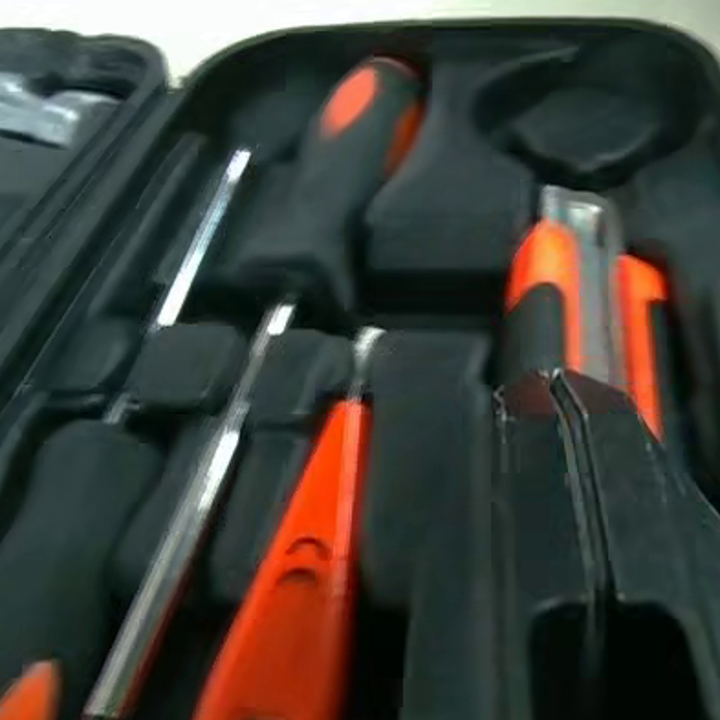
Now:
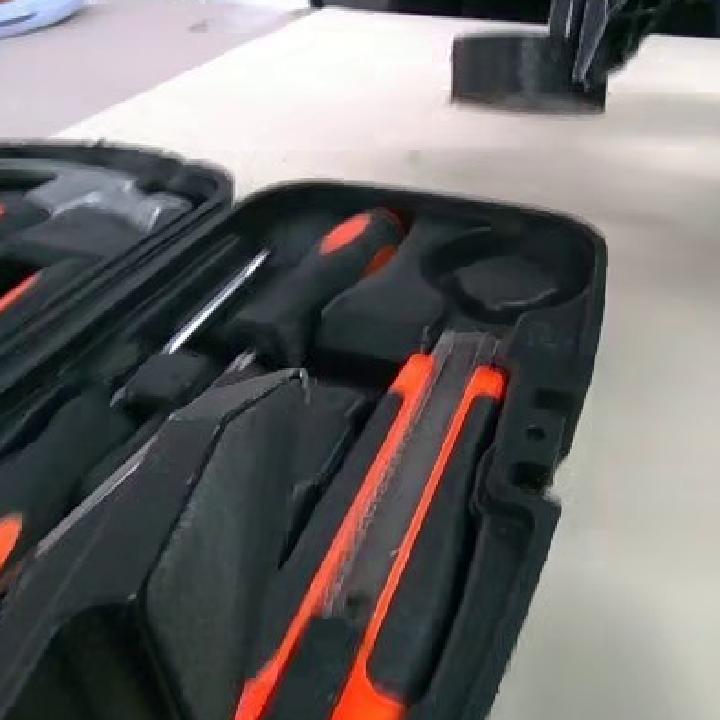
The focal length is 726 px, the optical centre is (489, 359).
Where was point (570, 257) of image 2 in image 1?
[656, 77]
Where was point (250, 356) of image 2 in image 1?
[286, 307]
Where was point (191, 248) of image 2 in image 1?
[144, 162]
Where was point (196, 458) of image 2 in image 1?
on the gripper
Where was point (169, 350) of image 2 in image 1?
[163, 325]
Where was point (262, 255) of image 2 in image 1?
[242, 156]
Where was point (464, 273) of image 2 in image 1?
[525, 127]
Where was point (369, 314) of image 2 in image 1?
[432, 210]
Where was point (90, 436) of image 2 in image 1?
[105, 491]
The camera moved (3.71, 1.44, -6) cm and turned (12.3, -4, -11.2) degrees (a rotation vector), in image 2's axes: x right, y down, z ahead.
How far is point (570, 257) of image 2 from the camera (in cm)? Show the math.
Same point in image 1: (656, 77)
Lens distortion: small
With the camera's turn undone = (656, 77) rotated by (-12.3, 4, 11.2) degrees = (735, 281)
Disparity in x = 735 − 570 = 165 px
Pixels from centre = 735 − 489 = 246 px
Depth = (focal length × move right − pixels from centre × move ahead) ÷ disparity = (726 × 3.71 − 246 × (-6)) ÷ 165 = (2693.46 − (-1476)) ÷ 165 = 4169.46 ÷ 165 = 25.3 cm
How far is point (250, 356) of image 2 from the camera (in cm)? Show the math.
Same point in image 1: (286, 307)
Lens distortion: small
With the camera's turn undone = (286, 307) rotated by (-12.3, 4, 11.2) degrees = (338, 429)
Disparity in x = 338 − 250 = 88 px
Pixels from centre = 338 − 489 = -151 px
Depth = (focal length × move right − pixels from centre × move ahead) ÷ disparity = (726 × 3.71 − (-151) × (-6)) ÷ 88 = (2693.46 − 906) ÷ 88 = 1787.46 ÷ 88 = 20.3 cm
